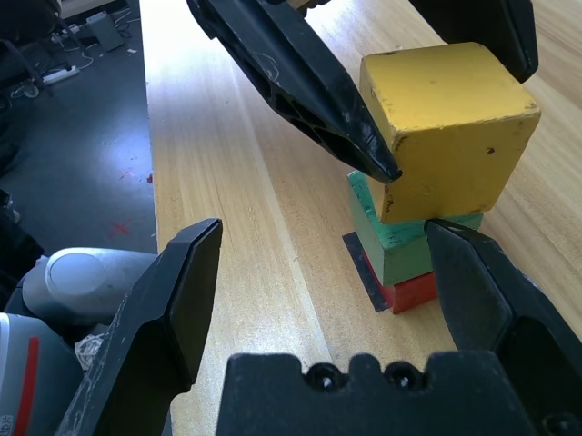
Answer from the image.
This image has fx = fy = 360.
### Calling sorted(objects, key=lambda o: o.y) on pixel coordinates with y pointing down, which is last, the yellow block at [456, 118] or the red block at [409, 294]?
the red block

### Does the red block at [409, 294] come after or before the image centre in a left-to-right scan?
after

### With scissors working down from the picture's top, which of the yellow block at [456, 118] or the green block at [395, 247] do they reach first?
the yellow block

### Measuring x from the photo's centre, increasing to the right, is the green block at [395, 247]'s horizontal error positive or negative?
positive

